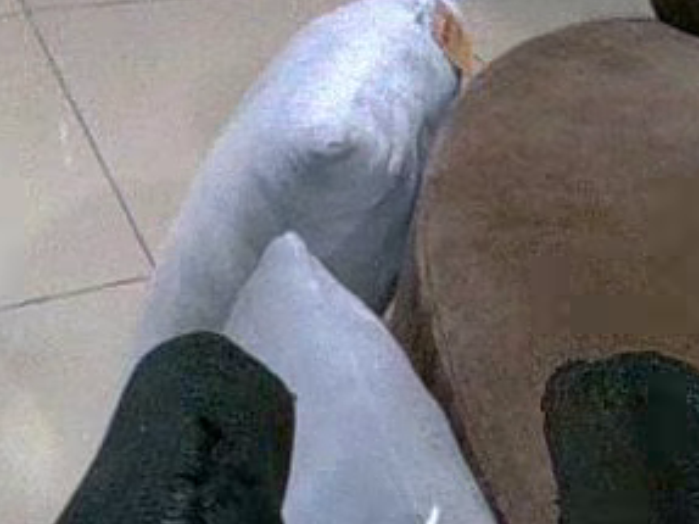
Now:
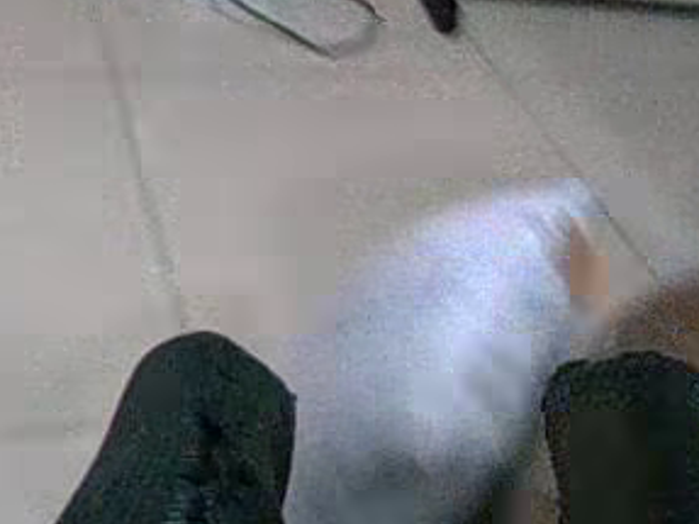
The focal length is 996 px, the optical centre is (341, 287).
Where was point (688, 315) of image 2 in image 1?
[541, 52]
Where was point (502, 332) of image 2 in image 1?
[387, 70]
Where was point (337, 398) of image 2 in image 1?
[258, 142]
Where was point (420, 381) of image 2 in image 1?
[322, 102]
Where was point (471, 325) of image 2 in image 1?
[360, 65]
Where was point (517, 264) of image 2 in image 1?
[396, 28]
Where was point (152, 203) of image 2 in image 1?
[80, 114]
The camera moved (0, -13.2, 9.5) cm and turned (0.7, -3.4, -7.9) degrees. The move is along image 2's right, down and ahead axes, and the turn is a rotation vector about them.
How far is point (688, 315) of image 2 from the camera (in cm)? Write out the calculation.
In image 1: (541, 52)
Lens distortion: small
With the camera's turn undone = (541, 52) rotated by (-0.7, 3.4, 7.9) degrees = (633, 96)
Disparity in y = 96 - 315 = -219 px
Pixels from centre = 96 - 287 = -191 px
Depth = (focal length * move down - pixels from centre * move ahead) / disparity = (996 * (-13.2) - (-191) * 9.5) / (-219) = (-13147.2 - (-1814.5)) / (-219) = -11332.7 / (-219) = 51.7 cm
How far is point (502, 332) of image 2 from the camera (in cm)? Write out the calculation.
In image 1: (387, 70)
Lens distortion: small
With the camera's turn undone = (387, 70) rotated by (-0.7, 3.4, 7.9) degrees = (475, 94)
Disparity in y = 94 - 332 = -238 px
Pixels from centre = 94 - 287 = -193 px
Depth = (focal length * move down - pixels from centre * move ahead) / disparity = (996 * (-13.2) - (-193) * 9.5) / (-238) = (-13147.2 - (-1833.5)) / (-238) = -11313.7 / (-238) = 47.5 cm
